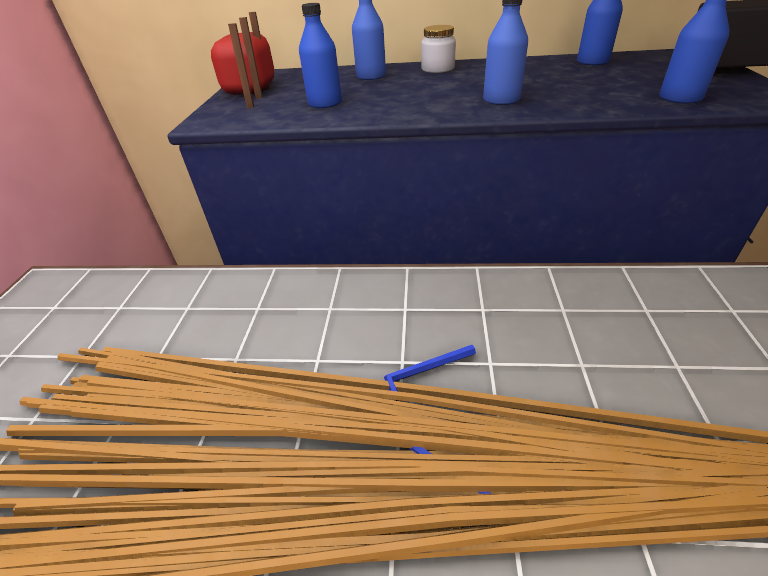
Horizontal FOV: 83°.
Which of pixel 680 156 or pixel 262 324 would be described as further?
pixel 680 156

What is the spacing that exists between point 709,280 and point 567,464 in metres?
0.57

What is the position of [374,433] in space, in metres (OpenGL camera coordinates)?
(-0.014, -0.220, -0.653)

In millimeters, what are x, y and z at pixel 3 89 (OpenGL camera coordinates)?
(-1162, 606, -1320)

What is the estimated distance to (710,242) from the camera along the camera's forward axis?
113.1 centimetres

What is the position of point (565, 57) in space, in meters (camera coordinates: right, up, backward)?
(0.554, 0.703, -1.319)

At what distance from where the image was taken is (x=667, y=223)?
3.623 ft

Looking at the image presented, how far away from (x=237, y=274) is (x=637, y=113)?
0.97 m

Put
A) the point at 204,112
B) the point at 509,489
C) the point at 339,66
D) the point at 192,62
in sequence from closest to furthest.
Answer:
the point at 509,489
the point at 204,112
the point at 339,66
the point at 192,62

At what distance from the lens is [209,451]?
2.160ft

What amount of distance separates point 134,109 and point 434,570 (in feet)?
6.16

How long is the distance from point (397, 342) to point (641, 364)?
1.411 ft

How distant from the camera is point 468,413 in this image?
26.55 inches

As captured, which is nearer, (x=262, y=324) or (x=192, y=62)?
(x=262, y=324)

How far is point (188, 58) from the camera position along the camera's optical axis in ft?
5.11

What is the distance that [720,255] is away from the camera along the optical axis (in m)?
1.16

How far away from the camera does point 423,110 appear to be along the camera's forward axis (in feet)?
3.44

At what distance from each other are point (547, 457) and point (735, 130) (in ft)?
2.82

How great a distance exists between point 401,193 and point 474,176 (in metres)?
0.18

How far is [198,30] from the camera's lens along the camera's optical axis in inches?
58.93

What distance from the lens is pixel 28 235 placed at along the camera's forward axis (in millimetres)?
1403

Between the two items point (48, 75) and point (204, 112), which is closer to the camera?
point (204, 112)

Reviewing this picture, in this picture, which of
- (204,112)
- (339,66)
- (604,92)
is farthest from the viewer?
(339,66)
